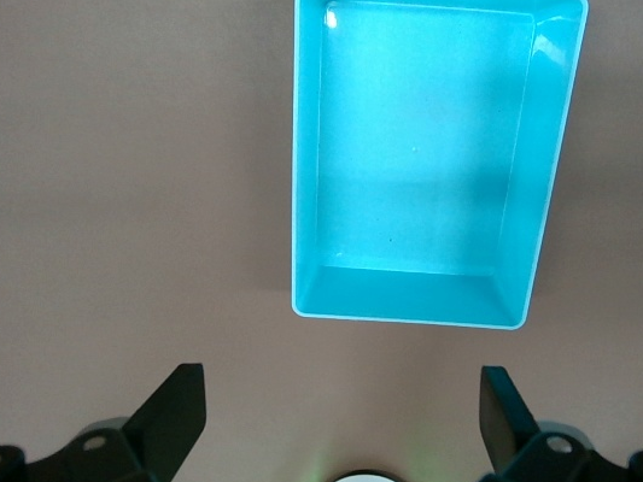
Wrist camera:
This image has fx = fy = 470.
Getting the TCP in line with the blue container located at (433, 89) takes 7.6 centimeters to the right and 16.8 centimeters up.
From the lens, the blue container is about 50.2 centimeters away.
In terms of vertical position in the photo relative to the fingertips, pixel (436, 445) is further down.
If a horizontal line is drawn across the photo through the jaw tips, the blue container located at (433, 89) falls above it.
